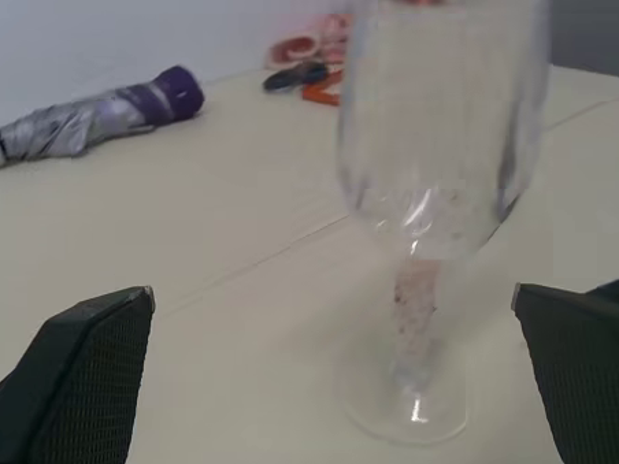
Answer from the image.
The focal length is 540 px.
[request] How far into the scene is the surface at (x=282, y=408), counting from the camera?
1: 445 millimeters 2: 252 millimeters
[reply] 2
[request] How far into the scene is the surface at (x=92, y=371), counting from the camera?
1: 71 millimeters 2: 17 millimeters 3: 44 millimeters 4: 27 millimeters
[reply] 1
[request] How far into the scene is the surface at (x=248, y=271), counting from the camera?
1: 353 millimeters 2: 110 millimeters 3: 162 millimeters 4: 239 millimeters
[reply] 1
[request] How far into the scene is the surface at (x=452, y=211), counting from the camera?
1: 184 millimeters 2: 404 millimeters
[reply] 1
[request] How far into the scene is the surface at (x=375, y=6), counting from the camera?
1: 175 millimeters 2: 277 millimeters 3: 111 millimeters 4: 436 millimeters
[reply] 1
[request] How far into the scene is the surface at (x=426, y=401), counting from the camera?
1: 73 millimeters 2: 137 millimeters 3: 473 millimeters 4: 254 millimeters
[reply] 4
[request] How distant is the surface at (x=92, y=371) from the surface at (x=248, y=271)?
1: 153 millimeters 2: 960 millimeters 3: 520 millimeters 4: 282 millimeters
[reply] 4
